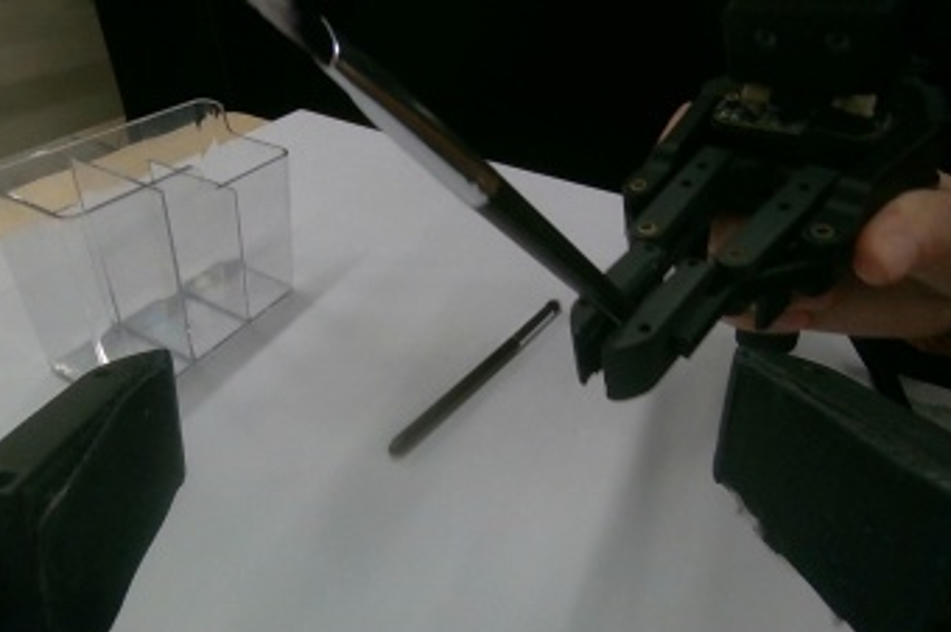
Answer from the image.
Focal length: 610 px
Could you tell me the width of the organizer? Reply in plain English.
The organizer measures 12.9 centimeters across.
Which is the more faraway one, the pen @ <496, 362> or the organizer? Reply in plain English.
Comparing the pen @ <496, 362> with the organizer, the object at greater depth is the pen.
